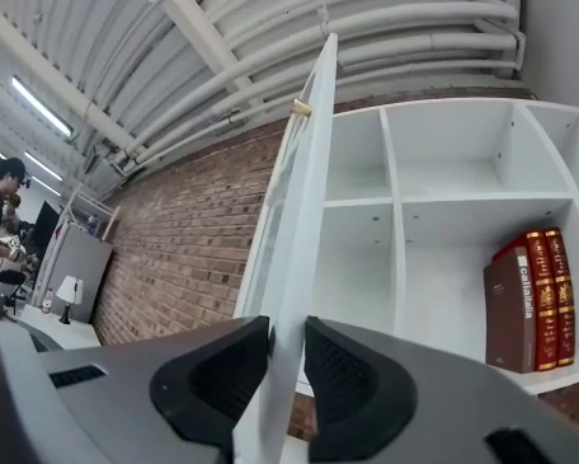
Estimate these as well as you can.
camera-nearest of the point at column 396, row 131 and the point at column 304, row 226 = point at column 304, row 226
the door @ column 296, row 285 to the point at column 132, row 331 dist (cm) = 151.0
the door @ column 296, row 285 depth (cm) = 11.9
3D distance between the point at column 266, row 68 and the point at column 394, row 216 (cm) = 151.8
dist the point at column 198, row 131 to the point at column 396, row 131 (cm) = 156.5
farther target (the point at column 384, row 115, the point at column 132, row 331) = point at column 132, row 331
